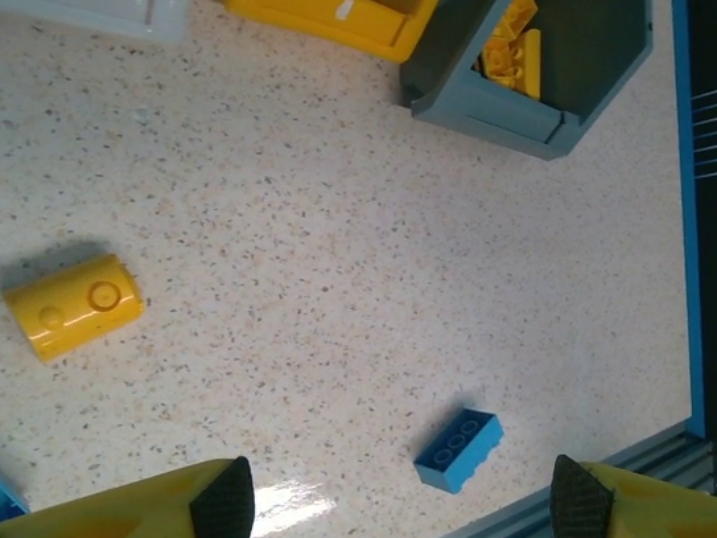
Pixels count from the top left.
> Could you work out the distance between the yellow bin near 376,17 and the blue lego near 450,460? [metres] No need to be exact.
roughly 0.29 metres
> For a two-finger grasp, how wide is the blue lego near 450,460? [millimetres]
My estimate is 36 millimetres.
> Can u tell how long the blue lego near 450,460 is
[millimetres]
around 69 millimetres
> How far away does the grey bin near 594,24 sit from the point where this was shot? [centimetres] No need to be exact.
I'd say 39 centimetres.
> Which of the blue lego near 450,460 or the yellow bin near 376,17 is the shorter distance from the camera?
The yellow bin, I think.
